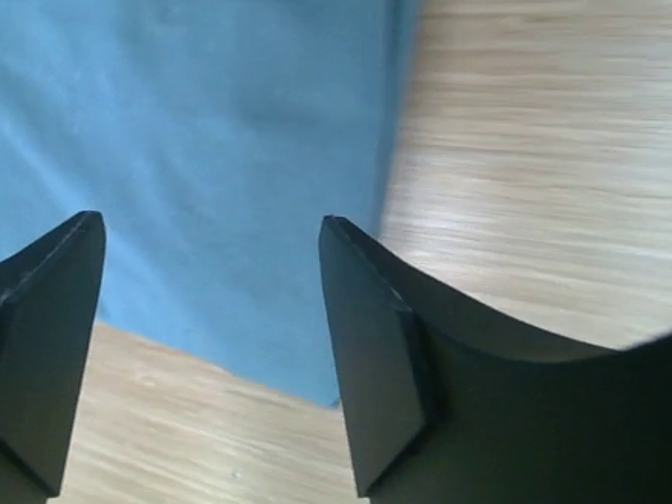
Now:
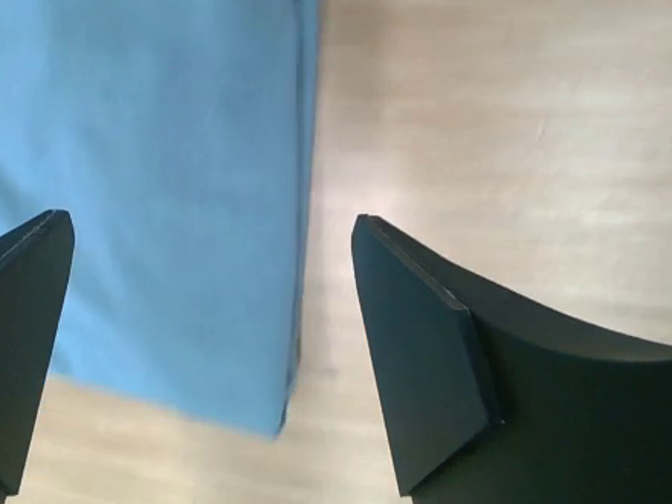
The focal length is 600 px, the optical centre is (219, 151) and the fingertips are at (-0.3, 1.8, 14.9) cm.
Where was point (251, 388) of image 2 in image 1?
[305, 351]
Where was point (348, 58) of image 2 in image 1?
out of view
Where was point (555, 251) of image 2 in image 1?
out of view
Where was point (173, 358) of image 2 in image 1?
[223, 309]
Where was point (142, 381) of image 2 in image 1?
[185, 334]
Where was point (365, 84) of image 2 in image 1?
out of view
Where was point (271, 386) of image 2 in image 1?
[324, 353]
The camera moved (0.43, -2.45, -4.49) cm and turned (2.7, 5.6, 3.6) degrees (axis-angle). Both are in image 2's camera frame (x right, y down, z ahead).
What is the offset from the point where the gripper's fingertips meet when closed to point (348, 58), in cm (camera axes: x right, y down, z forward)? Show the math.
Match in image 1: out of view, so can't triangulate
Depth ≈ 24.6 cm
Right of the camera = (x - centre x) · depth / focal length = (348 - 219) · 24.6 / 600 = 5.3 cm
Down from the camera = (y - centre y) · depth / focal length = (58 - 151) · 24.6 / 600 = -3.8 cm
Offset = (right, down, depth) - fingertips = (5.3, -3.8, 24.6) - (-0.3, 1.8, 14.9) = (5.6, -5.6, 9.7) cm
Between the fingers? no
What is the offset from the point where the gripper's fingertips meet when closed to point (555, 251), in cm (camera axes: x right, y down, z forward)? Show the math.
Match in image 1: out of view, so can't triangulate
Depth ≈ 23.7 cm
Right of the camera = (x - centre x) · depth / focal length = (555 - 219) · 23.7 / 600 = 13.3 cm
Down from the camera = (y - centre y) · depth / focal length = (251 - 151) · 23.7 / 600 = 4.0 cm
Offset = (right, down, depth) - fingertips = (13.3, 4.0, 23.7) - (-0.3, 1.8, 14.9) = (13.6, 2.2, 8.8) cm
Between the fingers? no
